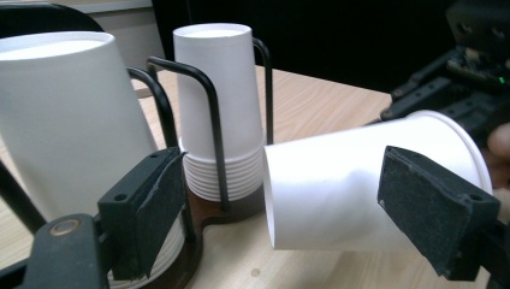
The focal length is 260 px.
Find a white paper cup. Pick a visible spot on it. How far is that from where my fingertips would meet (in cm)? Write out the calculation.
Where the fingertips would meet: pixel (277, 162), depth ~ 11.4 cm
White paper cup: pixel (326, 214), depth ~ 11.5 cm
Ahead = object depth - fingertip depth = 11.5 - 11.4 = 0.1 cm
Right of the fingertips ~ 2.2 cm
Down from the fingertips ~ 2.4 cm
Total distance = sqrt(ahead**2 + right**2 + down**2) = sqrt(0.1**2 + 2.2**2 + 2.4**2) = 3.3 cm
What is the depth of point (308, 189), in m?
0.115
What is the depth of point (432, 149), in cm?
11.9
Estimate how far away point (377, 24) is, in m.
0.969
